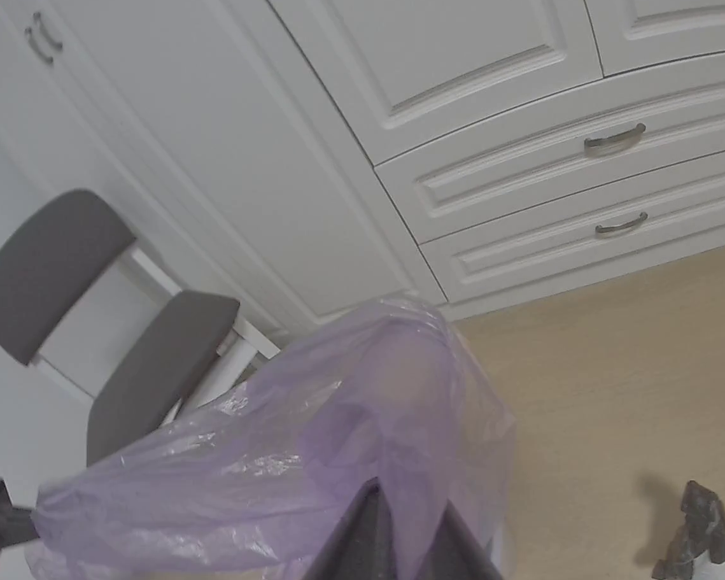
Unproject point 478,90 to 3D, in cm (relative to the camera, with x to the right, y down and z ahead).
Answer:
(16.6, -30.0, 43.1)

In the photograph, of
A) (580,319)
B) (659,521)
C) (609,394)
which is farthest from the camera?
(580,319)

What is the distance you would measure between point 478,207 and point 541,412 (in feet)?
1.319

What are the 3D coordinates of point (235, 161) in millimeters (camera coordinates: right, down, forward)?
(-237, -238, 578)

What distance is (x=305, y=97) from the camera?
0.481 meters

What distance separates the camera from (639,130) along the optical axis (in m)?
0.392

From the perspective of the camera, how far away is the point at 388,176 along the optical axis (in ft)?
1.831

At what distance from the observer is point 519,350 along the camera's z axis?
0.657m

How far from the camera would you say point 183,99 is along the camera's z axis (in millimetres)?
498

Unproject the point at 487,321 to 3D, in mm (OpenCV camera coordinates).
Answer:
(303, 74, 758)

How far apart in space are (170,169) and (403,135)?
463 mm

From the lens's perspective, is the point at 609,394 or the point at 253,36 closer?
the point at 253,36

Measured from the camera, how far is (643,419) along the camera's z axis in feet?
1.373

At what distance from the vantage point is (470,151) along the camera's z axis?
500 millimetres

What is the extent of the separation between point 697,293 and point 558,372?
0.359 metres

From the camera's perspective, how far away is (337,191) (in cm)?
59.8

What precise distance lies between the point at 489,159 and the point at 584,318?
1.314 feet

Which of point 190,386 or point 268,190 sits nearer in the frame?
point 190,386

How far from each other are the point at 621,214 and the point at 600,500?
0.515 m

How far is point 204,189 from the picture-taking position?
2.061 ft

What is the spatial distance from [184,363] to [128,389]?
0.175 m

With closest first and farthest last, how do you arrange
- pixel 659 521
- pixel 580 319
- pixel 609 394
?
pixel 659 521
pixel 609 394
pixel 580 319

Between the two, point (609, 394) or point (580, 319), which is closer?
point (609, 394)
